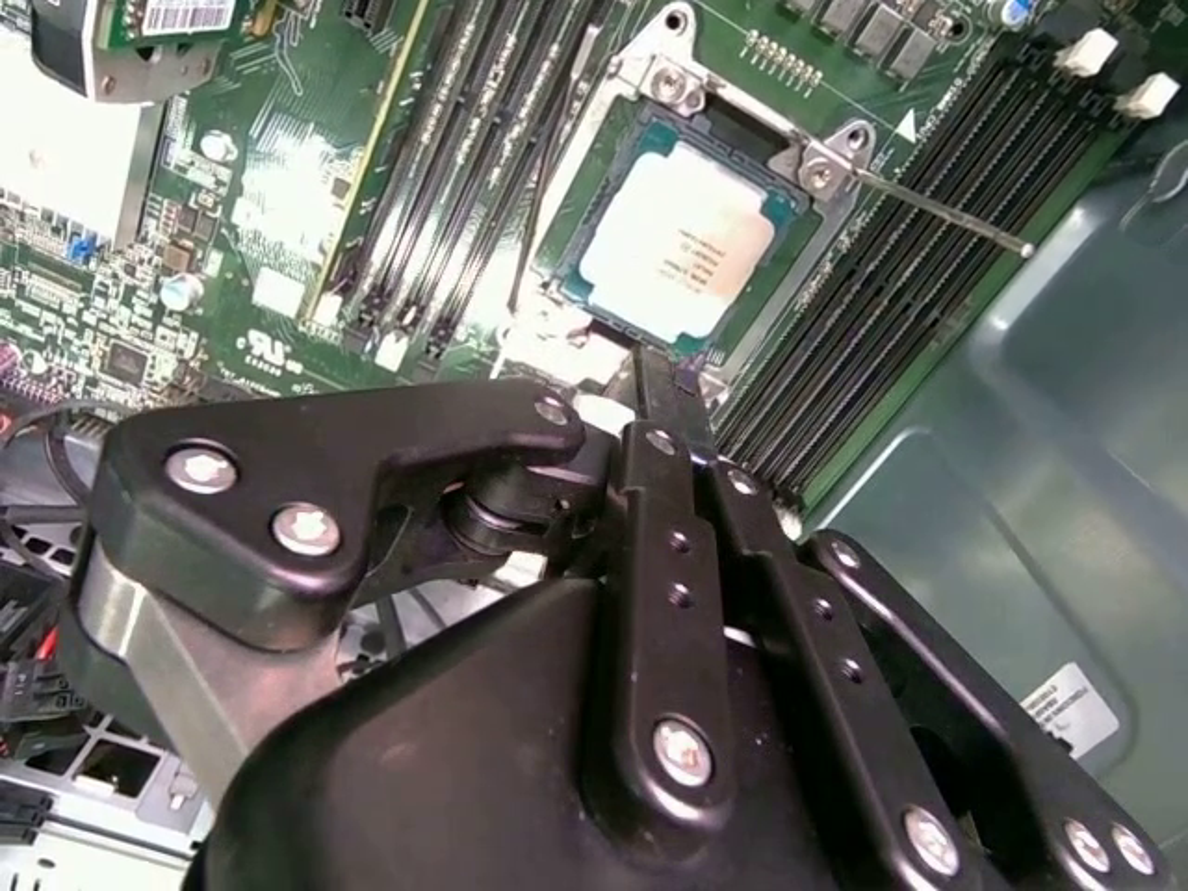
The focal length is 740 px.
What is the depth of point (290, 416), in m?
0.083
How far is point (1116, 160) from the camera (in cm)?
19.3
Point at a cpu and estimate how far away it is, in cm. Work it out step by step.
Location: (687, 242)
Edges: (630, 321), (724, 168)
Size in pixels = √((724 - 630)² + (321 - 168)²) = 180 px
True size ≈ 4.8 cm
Depth = focal length · true size / size in pixels = 740 · 4.8 / 180 = 19.7 cm
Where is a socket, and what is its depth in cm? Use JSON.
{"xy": [812, 203], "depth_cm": 20.0}
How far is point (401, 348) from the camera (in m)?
0.206
